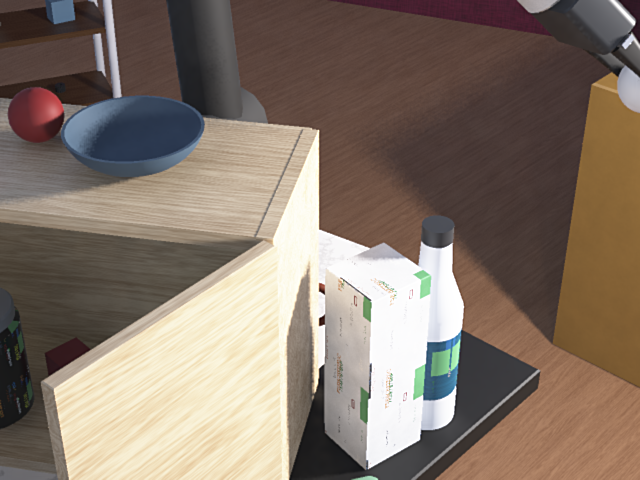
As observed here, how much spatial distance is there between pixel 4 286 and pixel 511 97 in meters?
2.54

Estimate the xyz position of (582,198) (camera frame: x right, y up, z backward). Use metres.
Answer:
(0.533, 0.084, -2.292)

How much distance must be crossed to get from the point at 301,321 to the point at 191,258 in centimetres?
15.5

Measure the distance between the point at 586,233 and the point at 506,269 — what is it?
0.46 metres

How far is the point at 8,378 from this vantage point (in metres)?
1.10

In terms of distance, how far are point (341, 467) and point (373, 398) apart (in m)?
0.10

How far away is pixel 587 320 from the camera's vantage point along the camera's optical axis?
2420 millimetres

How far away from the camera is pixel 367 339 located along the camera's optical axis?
1015 mm

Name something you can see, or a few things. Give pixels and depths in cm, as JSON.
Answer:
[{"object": "box", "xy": [375, 353], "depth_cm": 102.5}]

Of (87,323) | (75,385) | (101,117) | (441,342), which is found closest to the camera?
(75,385)

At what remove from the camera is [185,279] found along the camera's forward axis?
1168 millimetres

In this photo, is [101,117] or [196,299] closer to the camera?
[196,299]

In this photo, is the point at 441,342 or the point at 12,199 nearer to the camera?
the point at 12,199

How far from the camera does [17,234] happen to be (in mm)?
1179

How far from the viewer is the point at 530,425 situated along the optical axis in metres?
2.31

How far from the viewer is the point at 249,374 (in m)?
0.92

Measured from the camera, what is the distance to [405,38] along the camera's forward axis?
390.6cm

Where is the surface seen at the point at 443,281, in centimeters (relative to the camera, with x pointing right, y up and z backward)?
(11.6, -3.9, -106.4)
